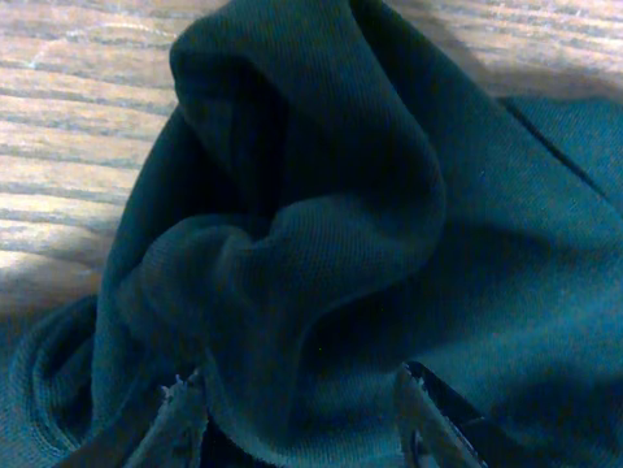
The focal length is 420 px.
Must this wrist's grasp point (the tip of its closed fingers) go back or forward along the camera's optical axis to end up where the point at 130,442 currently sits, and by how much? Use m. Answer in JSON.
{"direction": "back", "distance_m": 0.036}

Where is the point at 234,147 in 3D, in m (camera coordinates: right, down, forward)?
(-0.024, -0.027, 0.129)

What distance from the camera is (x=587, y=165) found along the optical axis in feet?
0.459

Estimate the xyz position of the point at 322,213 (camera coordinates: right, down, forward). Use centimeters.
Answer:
(0.3, -0.5, 11.5)

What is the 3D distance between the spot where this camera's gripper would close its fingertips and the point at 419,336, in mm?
54

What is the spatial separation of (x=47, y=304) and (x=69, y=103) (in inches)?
2.80

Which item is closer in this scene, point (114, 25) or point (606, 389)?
point (114, 25)

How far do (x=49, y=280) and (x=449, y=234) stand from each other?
5.47 inches

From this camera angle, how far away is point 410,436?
0.084 meters

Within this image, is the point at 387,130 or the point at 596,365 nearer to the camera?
the point at 387,130

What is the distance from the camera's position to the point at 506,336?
0.140 m

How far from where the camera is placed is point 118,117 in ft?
0.457

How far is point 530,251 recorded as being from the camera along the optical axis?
0.138 metres

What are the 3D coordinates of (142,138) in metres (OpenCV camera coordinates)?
(-0.057, -0.032, 0.140)

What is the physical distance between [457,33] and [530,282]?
3.31 inches

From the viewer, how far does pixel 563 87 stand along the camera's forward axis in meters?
0.141

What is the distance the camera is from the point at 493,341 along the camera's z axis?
0.140 meters

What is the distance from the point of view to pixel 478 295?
136mm

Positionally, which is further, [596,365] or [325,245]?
[596,365]

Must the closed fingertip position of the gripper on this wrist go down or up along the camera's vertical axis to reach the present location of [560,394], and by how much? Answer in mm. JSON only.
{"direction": "down", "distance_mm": 26}

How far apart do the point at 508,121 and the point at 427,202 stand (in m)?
0.039

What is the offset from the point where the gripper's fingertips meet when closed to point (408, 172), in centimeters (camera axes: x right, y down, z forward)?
(3.1, -5.1, 2.6)

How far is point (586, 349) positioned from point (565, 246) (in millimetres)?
42

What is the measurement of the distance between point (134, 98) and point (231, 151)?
0.133 feet

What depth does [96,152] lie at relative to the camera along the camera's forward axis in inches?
5.54

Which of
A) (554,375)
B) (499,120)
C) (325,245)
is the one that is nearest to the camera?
(325,245)

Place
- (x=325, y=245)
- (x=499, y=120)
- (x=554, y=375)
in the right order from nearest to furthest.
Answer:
(x=325, y=245) → (x=499, y=120) → (x=554, y=375)
